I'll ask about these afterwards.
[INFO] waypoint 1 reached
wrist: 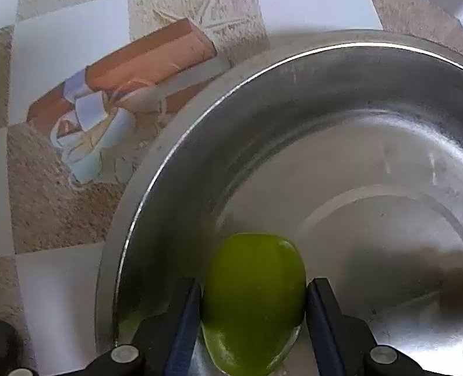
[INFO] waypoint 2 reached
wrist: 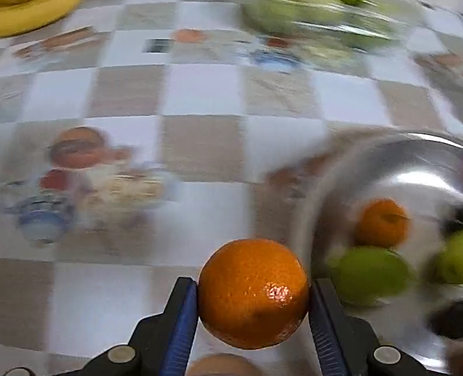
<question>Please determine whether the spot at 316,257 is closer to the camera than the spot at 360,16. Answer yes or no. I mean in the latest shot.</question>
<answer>Yes.</answer>
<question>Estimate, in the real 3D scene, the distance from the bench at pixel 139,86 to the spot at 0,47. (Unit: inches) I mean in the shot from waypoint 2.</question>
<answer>8.1</answer>
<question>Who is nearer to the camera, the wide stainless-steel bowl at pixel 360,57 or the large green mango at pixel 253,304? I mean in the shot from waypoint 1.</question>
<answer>large green mango</answer>
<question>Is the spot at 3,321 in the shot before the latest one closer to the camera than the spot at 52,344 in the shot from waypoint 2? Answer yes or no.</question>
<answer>Yes.</answer>
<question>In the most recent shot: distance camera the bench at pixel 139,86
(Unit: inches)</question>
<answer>11.7</answer>
